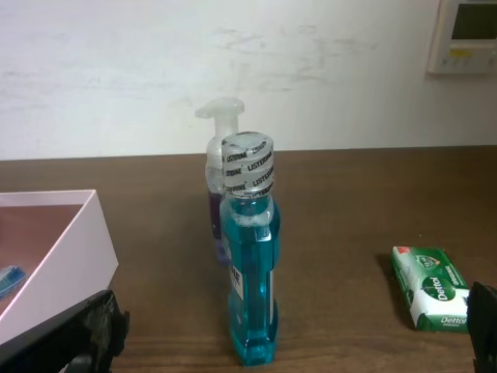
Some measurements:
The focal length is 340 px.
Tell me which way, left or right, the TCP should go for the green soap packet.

right

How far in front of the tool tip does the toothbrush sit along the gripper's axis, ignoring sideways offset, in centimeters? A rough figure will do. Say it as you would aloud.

eighteen centimetres

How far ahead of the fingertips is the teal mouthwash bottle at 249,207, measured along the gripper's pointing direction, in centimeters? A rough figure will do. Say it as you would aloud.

eleven centimetres

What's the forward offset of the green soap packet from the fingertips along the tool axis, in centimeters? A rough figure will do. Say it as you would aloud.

fifteen centimetres

